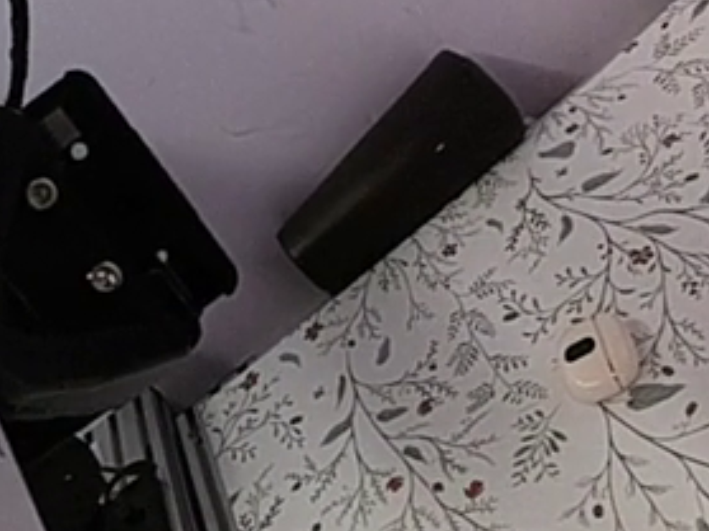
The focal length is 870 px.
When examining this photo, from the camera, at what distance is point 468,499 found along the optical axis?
47.4 centimetres

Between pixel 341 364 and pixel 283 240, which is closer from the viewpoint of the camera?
pixel 341 364

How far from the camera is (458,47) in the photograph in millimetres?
722

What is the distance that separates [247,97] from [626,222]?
1.023 feet

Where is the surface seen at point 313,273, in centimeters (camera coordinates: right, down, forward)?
(-3.2, 0.6, 68.9)

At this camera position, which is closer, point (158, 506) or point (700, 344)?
point (700, 344)

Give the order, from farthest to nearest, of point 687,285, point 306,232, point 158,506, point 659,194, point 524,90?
1. point 524,90
2. point 306,232
3. point 158,506
4. point 659,194
5. point 687,285

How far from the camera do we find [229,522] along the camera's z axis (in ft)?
1.87

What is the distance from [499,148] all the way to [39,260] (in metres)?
0.56

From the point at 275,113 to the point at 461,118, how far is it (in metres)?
0.15

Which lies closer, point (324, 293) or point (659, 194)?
point (659, 194)

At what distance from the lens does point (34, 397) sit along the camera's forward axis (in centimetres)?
11.4

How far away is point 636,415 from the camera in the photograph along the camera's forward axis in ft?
1.47

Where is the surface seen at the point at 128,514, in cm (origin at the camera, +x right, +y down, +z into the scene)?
(-15.9, 18.1, 59.3)

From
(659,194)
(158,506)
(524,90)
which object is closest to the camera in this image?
(659,194)

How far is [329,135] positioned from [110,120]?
53.2 cm

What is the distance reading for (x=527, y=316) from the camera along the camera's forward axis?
55.1 centimetres

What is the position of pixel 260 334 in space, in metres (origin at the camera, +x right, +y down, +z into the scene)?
(-0.083, 0.061, 0.767)

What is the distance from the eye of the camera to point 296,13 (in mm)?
667

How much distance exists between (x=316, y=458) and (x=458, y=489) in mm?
120

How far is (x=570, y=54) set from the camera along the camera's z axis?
0.76m

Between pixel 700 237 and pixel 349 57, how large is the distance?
0.33 meters

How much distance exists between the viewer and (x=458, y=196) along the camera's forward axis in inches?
27.09
